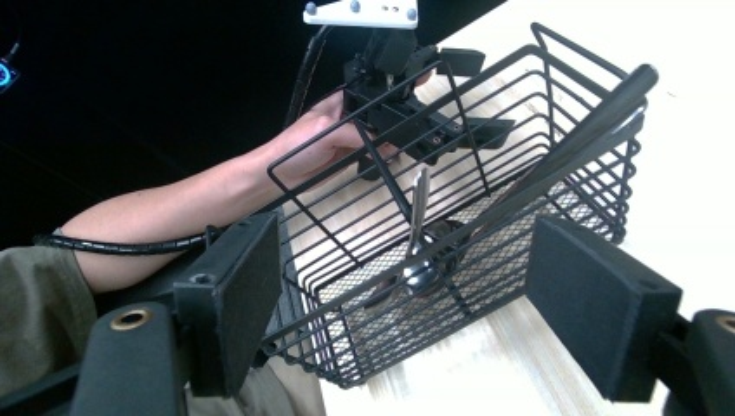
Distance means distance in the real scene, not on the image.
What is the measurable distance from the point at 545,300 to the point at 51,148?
126.0 centimetres

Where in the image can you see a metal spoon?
(418, 227)

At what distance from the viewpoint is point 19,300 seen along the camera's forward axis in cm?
32.4

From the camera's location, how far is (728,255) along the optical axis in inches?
8.72

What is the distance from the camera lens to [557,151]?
0.556ft

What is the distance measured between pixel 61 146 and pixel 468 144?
115.7 centimetres

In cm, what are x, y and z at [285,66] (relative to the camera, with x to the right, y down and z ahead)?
(-23.0, -39.7, 105.9)

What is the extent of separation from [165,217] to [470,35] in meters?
0.374

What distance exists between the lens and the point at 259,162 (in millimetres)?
313

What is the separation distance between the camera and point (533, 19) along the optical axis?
40.0 centimetres

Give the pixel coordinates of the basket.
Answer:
(486,174)

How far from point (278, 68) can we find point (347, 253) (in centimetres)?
92.7

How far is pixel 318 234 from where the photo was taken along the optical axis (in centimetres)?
36.1

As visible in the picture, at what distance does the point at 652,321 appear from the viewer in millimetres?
64

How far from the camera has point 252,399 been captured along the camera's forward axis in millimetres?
394

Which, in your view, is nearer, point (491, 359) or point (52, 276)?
point (491, 359)

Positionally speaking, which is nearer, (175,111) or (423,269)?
(423,269)

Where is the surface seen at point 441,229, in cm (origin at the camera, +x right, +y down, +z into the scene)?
(5.2, 1.5, 26.2)

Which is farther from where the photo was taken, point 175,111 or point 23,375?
point 175,111
